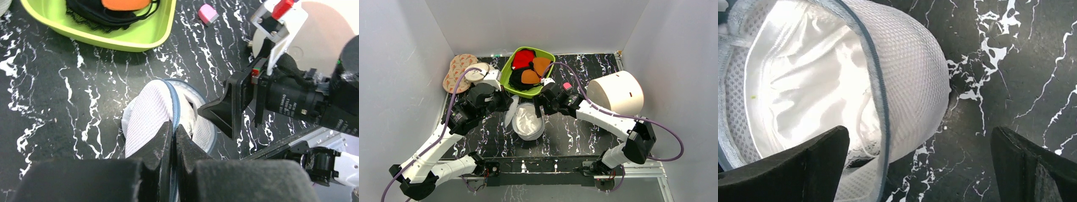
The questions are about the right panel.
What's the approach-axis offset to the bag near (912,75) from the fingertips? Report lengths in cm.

About 5.0 cm.

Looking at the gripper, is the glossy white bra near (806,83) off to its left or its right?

Left.

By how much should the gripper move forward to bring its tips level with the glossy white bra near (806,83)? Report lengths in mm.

Roughly 57 mm ahead of the tips.

